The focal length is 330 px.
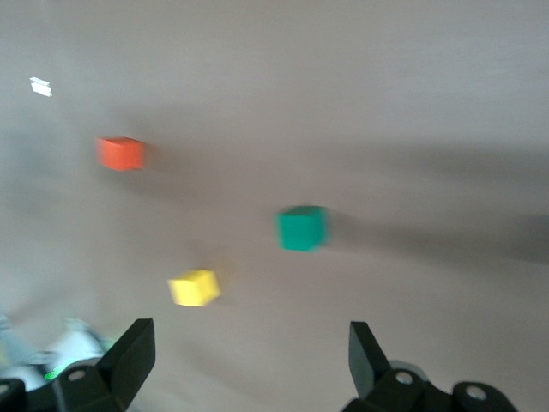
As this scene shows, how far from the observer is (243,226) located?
535 mm

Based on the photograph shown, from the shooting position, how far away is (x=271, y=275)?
532mm

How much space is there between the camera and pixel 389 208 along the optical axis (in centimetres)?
40.9

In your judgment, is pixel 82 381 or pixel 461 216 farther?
pixel 461 216

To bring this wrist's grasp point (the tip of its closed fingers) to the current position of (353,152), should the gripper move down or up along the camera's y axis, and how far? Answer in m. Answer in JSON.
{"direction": "up", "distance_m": 0.128}

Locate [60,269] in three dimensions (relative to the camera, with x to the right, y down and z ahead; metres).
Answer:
(-0.603, 0.175, 0.918)

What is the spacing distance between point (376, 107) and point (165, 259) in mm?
490

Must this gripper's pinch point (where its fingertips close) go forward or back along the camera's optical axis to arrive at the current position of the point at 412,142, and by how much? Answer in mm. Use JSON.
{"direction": "forward", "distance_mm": 213}

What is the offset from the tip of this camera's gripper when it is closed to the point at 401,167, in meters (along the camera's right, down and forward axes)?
(0.158, -0.106, 0.226)

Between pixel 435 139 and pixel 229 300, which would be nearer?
pixel 435 139

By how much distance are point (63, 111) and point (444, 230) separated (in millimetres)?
770

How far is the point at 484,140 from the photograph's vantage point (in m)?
0.34

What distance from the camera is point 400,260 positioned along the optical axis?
41.9cm

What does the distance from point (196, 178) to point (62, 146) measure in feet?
1.35

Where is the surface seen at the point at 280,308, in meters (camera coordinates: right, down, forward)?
(0.007, 0.165, 0.540)

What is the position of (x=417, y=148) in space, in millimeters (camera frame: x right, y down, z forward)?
(159, -67, 375)

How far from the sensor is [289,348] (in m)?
0.55

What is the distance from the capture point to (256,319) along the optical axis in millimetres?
575

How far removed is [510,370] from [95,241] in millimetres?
813

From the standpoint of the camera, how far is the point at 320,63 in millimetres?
406

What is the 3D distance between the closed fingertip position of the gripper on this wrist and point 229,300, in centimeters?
45.3

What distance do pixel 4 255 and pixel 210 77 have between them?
1.07 m

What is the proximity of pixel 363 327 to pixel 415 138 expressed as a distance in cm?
29.5

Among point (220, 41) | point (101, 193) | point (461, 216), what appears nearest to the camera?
point (461, 216)

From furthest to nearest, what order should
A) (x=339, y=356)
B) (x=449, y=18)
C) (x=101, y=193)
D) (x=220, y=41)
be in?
(x=101, y=193)
(x=339, y=356)
(x=220, y=41)
(x=449, y=18)

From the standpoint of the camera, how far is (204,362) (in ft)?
2.25

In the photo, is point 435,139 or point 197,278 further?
point 197,278
